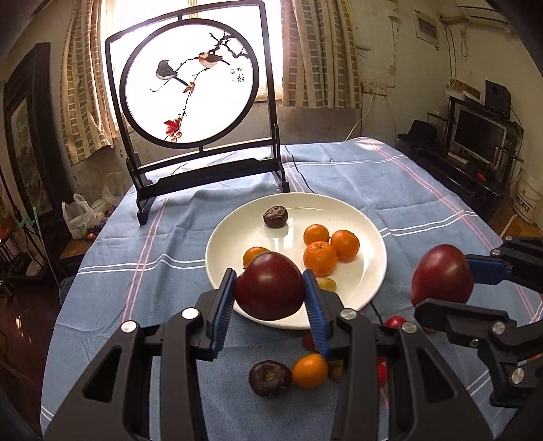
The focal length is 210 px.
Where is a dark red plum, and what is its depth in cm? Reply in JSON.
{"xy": [270, 287], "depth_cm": 9.7}
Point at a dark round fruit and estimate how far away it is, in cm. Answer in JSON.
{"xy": [270, 378], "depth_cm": 16.0}
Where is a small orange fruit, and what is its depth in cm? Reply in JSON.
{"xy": [310, 370], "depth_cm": 15.4}
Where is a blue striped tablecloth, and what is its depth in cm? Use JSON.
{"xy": [424, 190], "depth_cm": 41.2}
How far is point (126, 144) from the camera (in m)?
0.366
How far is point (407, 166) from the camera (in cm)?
51.0
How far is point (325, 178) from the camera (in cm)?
49.7
